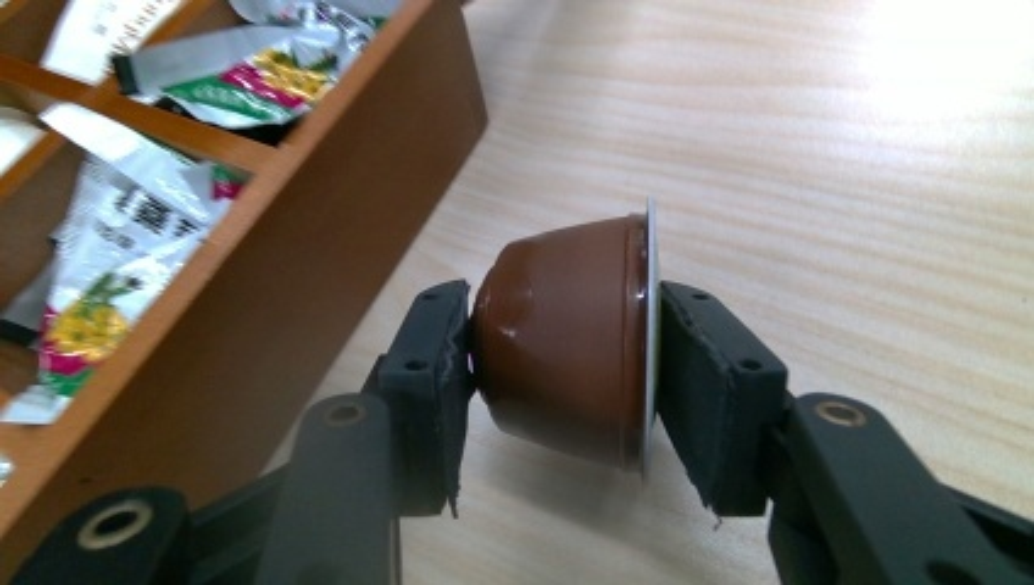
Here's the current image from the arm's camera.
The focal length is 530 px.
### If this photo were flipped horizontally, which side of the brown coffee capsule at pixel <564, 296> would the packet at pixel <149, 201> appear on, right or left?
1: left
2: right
2

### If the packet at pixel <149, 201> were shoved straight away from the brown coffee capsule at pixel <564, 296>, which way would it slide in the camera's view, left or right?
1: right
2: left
2

